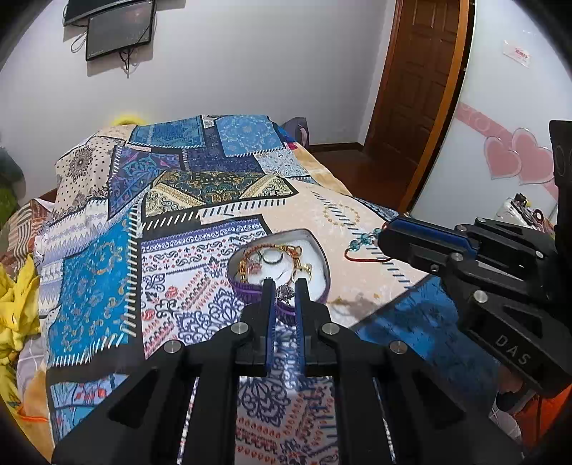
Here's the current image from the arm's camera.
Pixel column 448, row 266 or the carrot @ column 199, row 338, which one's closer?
I don't see a carrot.
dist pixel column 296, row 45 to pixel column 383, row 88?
I get 37.5 inches.
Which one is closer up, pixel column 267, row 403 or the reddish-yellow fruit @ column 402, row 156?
I can't find the reddish-yellow fruit in this picture.
